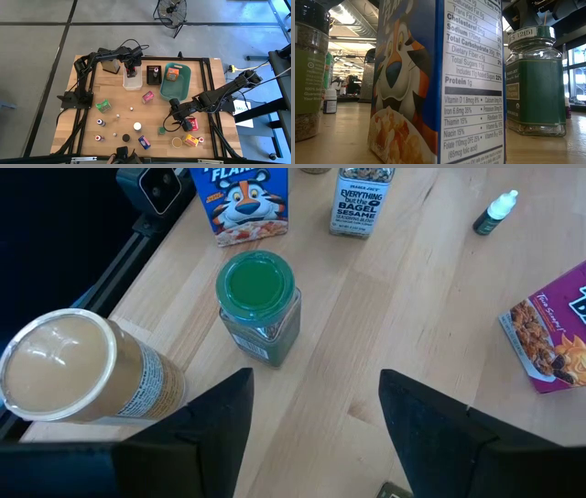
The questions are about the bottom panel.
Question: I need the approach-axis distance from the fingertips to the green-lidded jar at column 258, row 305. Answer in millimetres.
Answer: 61 millimetres

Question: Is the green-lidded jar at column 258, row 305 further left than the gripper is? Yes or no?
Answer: Yes

